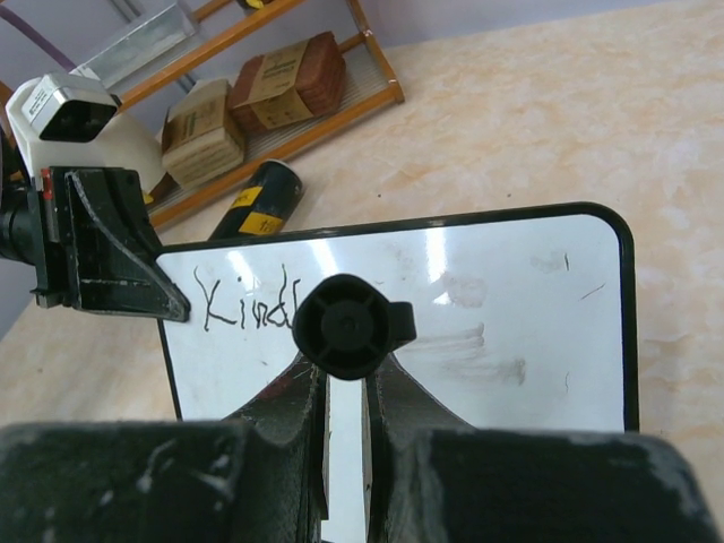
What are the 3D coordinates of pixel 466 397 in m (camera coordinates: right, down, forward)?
(0.057, 0.066, 0.239)

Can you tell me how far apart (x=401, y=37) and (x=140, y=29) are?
13.62 inches

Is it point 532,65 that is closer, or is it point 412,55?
point 532,65

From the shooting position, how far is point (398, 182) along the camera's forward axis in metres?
0.49

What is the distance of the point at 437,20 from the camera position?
59.9 cm

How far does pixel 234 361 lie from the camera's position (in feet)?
0.99

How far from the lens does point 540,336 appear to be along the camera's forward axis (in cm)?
22.0

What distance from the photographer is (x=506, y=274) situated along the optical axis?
224 mm

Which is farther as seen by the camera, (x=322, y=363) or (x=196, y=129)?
(x=196, y=129)

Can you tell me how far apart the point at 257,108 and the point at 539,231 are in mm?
478

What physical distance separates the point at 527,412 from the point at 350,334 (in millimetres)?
182

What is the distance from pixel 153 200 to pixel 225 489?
68.2 centimetres

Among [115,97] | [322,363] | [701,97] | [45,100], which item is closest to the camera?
[322,363]

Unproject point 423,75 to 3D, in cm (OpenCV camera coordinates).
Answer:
(8.0, -26.1, 57.5)

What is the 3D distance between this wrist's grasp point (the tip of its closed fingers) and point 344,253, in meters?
0.11

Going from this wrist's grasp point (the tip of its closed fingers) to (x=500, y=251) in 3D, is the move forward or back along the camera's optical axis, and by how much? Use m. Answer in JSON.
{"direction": "forward", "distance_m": 0.073}

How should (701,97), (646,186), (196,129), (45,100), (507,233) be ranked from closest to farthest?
(507,233) < (45,100) < (646,186) < (701,97) < (196,129)

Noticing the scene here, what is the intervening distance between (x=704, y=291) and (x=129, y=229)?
40.8 cm

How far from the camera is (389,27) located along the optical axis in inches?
25.05

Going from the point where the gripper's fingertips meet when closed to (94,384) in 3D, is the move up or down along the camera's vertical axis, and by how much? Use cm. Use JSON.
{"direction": "down", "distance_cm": 10.8}

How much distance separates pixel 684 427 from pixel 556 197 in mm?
207

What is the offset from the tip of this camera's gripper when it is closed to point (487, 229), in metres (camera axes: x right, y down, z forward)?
(0.066, -0.043, 0.072)

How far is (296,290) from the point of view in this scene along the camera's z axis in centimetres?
27.4

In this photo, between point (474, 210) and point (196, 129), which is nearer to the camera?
point (474, 210)

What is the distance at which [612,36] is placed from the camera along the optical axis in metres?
0.47

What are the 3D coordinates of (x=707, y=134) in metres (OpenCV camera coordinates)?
(0.290, -0.118, 0.367)

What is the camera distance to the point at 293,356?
0.28 meters
